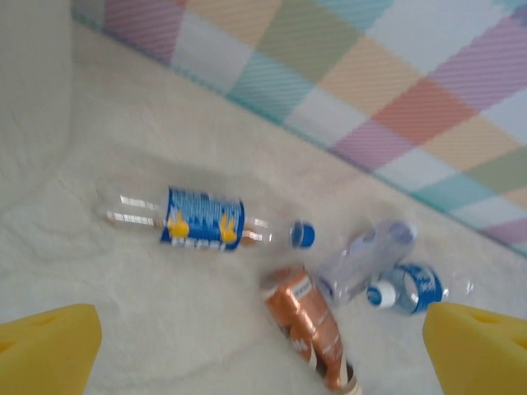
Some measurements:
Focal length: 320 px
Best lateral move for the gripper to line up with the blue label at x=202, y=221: left.
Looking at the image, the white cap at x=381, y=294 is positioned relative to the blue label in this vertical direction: down.
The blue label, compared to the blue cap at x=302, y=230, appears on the left side in the image.
